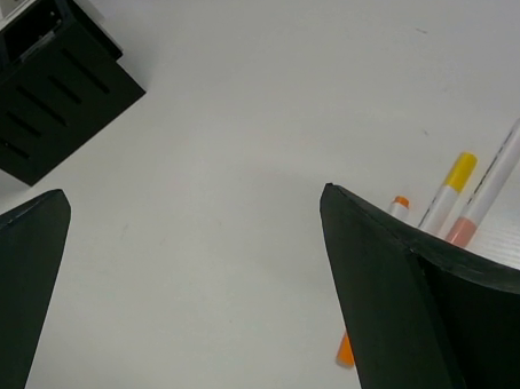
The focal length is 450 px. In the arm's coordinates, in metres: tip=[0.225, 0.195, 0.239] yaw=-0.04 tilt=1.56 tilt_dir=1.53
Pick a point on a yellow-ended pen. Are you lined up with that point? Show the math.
Yellow-ended pen: at (449, 189)
Where the gripper would land, going straight down: (358, 349)
Error right in the picture ≈ 0.086 m
Error up in the picture ≈ 0.091 m
Picture right, in the arm's axes = (cos(yaw), sin(yaw)) = (cos(-0.04), sin(-0.04)) = (0.999, -0.040)
Picture up, in the arm's axes = (-sin(yaw), cos(yaw)) = (0.040, 0.999)
Move = error right × picture right + error up × picture up = 0.086 × (0.999, -0.040) + 0.091 × (0.040, 0.999) = (0.090, 0.087) m
Target = tip + move = (0.225, 0.195) + (0.090, 0.087) = (0.315, 0.282) m
Length of the move = √(0.090² + 0.087²) = 0.125 m
Lined up (within 0.02 m)? 0.125 ≥ 0.02, so no
